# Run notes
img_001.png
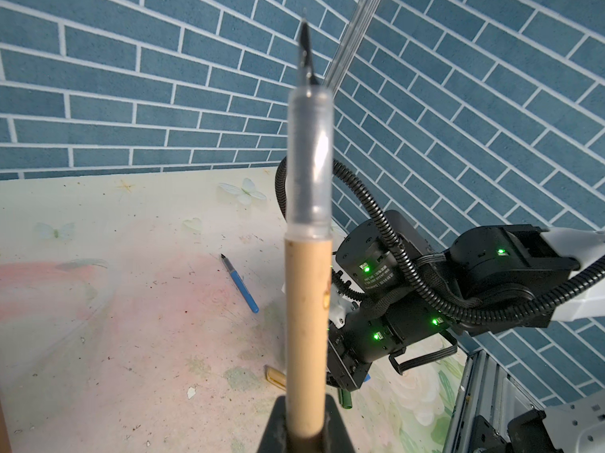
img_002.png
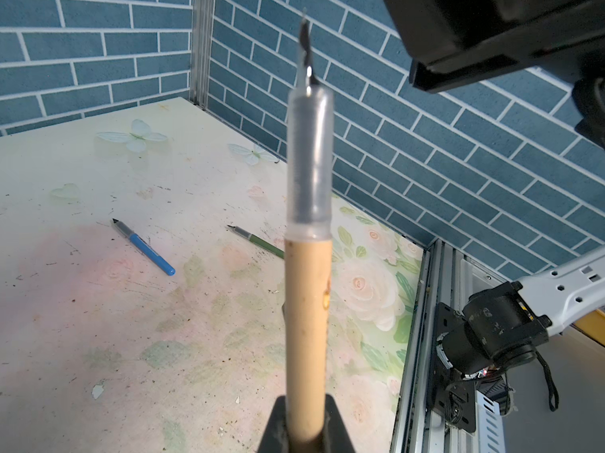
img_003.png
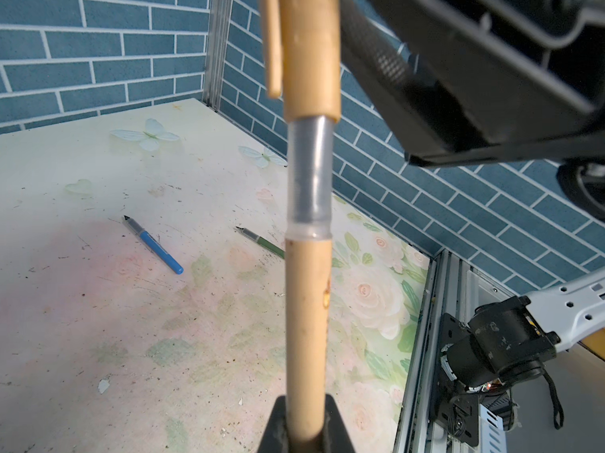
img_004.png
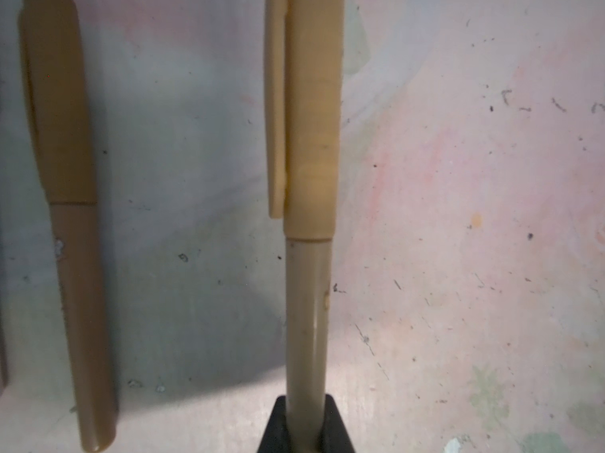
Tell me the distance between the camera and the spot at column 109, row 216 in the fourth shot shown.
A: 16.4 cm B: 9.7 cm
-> B
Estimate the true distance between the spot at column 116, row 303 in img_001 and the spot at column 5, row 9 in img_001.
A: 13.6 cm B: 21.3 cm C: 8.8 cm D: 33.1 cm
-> D
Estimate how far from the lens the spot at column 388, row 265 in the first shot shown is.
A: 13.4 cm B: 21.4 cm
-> B
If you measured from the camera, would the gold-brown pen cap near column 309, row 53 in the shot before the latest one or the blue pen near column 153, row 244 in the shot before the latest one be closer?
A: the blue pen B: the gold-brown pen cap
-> B
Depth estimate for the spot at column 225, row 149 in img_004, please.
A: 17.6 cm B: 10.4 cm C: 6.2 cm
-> B
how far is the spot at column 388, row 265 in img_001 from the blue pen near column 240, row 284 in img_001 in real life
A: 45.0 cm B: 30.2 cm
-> B
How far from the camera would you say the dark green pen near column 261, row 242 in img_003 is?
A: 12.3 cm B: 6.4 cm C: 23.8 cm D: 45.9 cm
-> D
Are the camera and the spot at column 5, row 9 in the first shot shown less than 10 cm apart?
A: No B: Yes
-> A
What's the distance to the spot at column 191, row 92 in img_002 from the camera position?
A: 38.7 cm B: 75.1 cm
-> B
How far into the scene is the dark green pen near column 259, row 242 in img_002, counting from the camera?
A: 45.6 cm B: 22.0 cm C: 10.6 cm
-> A
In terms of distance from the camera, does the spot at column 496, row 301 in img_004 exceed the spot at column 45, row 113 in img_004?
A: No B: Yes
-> B
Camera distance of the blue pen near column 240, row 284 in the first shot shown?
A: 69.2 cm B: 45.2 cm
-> B
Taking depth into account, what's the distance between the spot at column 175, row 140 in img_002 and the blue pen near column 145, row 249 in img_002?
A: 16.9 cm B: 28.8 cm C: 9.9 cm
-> B
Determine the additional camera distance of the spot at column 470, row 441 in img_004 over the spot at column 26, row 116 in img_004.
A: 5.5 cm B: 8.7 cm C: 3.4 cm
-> C
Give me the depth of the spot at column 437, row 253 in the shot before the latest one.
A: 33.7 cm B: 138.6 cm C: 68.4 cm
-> C
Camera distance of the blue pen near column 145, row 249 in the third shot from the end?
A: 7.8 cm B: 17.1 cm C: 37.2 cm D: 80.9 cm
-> C
